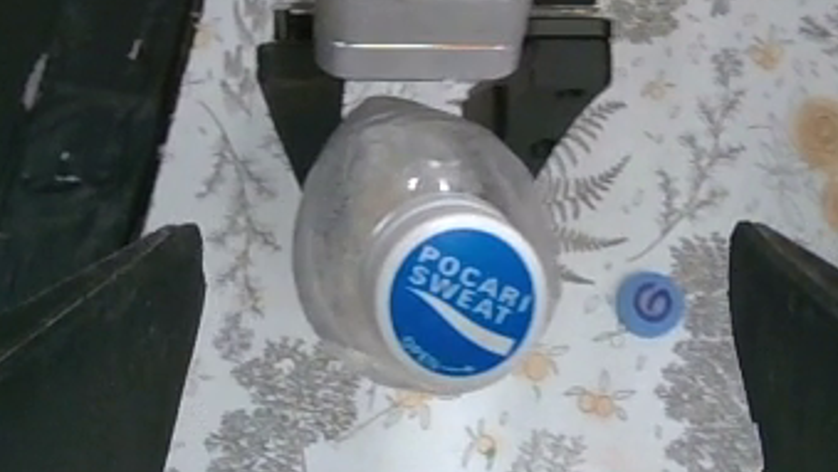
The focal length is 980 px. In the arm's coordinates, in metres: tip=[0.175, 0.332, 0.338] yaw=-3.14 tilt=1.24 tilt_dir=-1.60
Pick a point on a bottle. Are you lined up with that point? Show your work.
Bottle: pixel (426, 263)
Going straight down, the gripper lands at: (459, 263)
Error right in the image ≈ -0.005 m
Error up in the image ≈ 0.000 m
Image right, in the arm's axes = (cos(yaw), sin(yaw)) = (cos(-3.14), sin(-3.14)) = (-1.000, -0.002)
Image up, in the arm's axes = (-sin(yaw), cos(yaw)) = (0.002, -1.000)
Move = error right * image right + error up * image up = -0.005 * (-1.000, -0.002) + 0.000 * (0.002, -1.000) = (0.005, 0.000) m
Goal = tip + move = (0.175, 0.332) + (0.005, 0.000) = (0.180, 0.332) m
Distance to move = sqrt(0.005^2 + 0.000^2) = 0.005 m
Lined up (within 0.02 m)? 0.005 < 0.02, so yes
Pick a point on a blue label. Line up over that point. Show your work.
Blue label: pixel (463, 300)
Going straight down, the gripper lands at: (459, 263)
Error right in the image ≈ 0.001 m
Error up in the image ≈ -0.006 m
Image right, in the arm's axes = (cos(yaw), sin(yaw)) = (cos(-3.14), sin(-3.14)) = (-1.000, -0.002)
Image up, in the arm's axes = (-sin(yaw), cos(yaw)) = (0.002, -1.000)
Move = error right * image right + error up * image up = 0.001 * (-1.000, -0.002) + (-0.006) * (0.002, -1.000) = (-0.001, 0.006) m
Goal = tip + move = (0.175, 0.332) + (-0.001, 0.006) = (0.174, 0.338) m
Distance to move = sqrt((-0.001)^2 + 0.006^2) = 0.006 m
Lined up already (within 0.02 m)? 0.006 < 0.02, so yes
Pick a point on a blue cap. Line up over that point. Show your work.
Blue cap: pixel (651, 300)
Going straight down, the gripper lands at: (459, 263)
Error right in the image ≈ 0.113 m
Error up in the image ≈ 0.054 m (measured in the arm's xy plane; from this camera angle, the point appears below the landing spot)
Image right, in the arm's axes = (cos(yaw), sin(yaw)) = (cos(-3.14), sin(-3.14)) = (-1.000, -0.002)
Image up, in the arm's axes = (-sin(yaw), cos(yaw)) = (0.002, -1.000)
Move = error right * image right + error up * image up = 0.113 * (-1.000, -0.002) + 0.054 * (0.002, -1.000) = (-0.113, -0.054) m
Goal = tip + move = (0.175, 0.332) + (-0.113, -0.054) = (0.062, 0.278) m
Distance to move = sqrt((-0.113)^2 + (-0.054)^2) = 0.125 m
Lined up already (within 0.02 m)? 0.125 >= 0.02, so no
